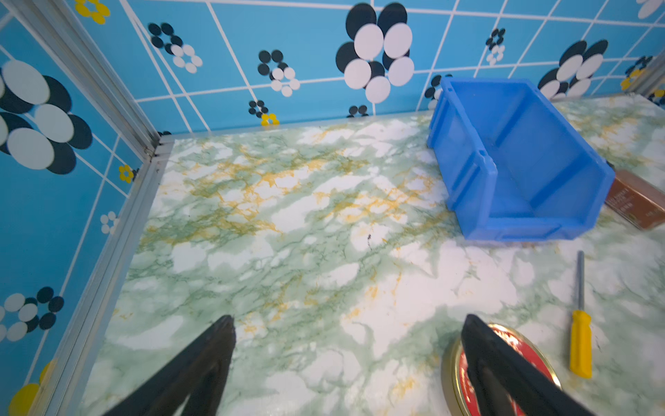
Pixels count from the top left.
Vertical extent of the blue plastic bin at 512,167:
112 millimetres.
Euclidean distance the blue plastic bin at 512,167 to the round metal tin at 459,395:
358 millimetres.
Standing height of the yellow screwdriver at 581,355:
16 millimetres.
